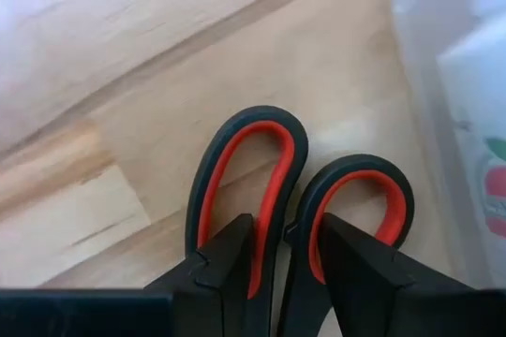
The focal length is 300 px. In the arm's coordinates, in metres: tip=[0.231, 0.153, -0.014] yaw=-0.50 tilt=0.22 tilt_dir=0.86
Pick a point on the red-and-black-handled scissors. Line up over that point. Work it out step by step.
Red-and-black-handled scissors: at (306, 302)
Going straight down, the gripper lands at: (286, 224)
Offset right in the picture ≈ 0.006 m
Offset up in the picture ≈ -0.026 m
Picture right, in the arm's axes = (cos(yaw), sin(yaw)) = (cos(-0.50), sin(-0.50)) = (0.878, -0.479)
Picture up, in the arm's axes = (-sin(yaw), cos(yaw)) = (0.479, 0.878)
Move = offset right × picture right + offset up × picture up = 0.006 × (0.878, -0.479) + (-0.026) × (0.479, 0.878) = (-0.007, -0.026) m
New position = tip + move = (0.231, 0.153) + (-0.007, -0.026) = (0.224, 0.127) m
Length of the move = √((-0.007)² + (-0.026)²) = 0.027 m
Lined up to begin with (within 0.02 m)? 0.027 ≥ 0.02, so no
